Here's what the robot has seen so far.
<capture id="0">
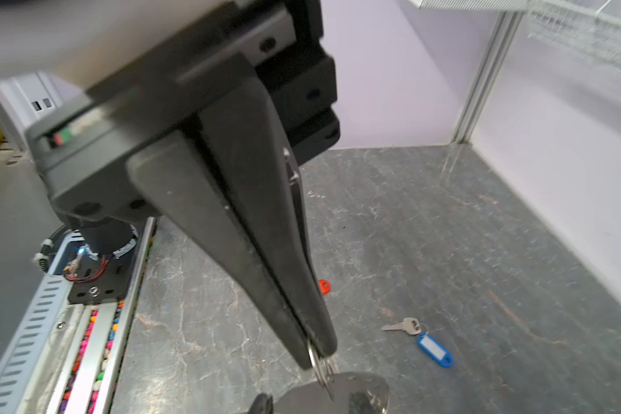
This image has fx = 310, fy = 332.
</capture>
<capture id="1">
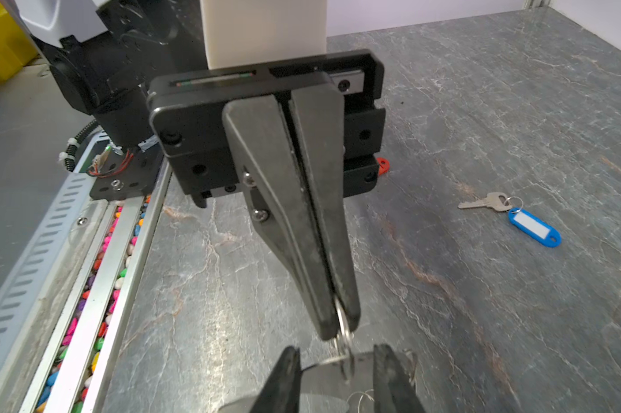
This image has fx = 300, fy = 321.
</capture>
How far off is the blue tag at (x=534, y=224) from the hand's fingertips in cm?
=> 27.4 cm
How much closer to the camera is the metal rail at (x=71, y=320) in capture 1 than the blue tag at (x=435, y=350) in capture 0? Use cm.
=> 12.0 cm
